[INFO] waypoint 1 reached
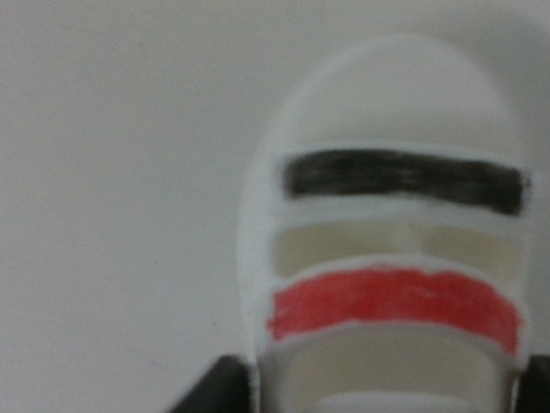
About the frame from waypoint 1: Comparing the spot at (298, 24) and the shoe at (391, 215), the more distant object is the spot at (298, 24).
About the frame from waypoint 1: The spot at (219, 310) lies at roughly 15.3 cm from the camera.
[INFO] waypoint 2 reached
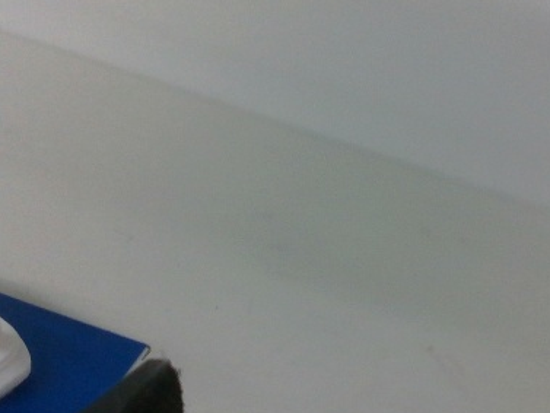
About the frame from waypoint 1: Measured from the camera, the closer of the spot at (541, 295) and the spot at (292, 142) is the spot at (292, 142).
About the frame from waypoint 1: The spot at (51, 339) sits 15.6 cm from the camera.
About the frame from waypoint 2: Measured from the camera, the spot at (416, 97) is 59.4 cm away.
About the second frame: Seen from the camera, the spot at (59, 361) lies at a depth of 40.3 cm.
